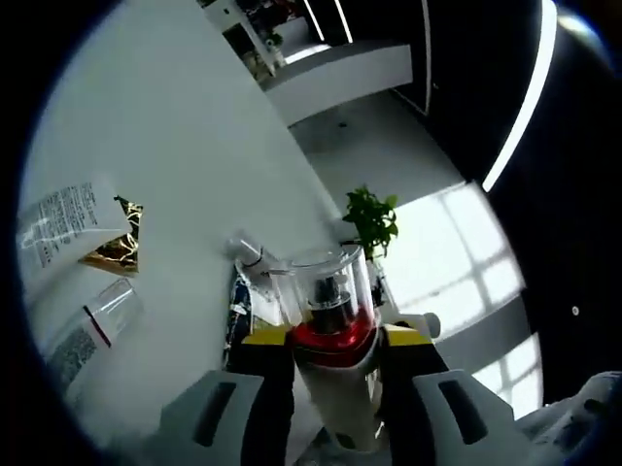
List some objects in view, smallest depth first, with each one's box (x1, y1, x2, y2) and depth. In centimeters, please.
clear plastic jar: [270, 246, 376, 367], 8.4 cm
green potted plant: [342, 185, 398, 260], 103.7 cm

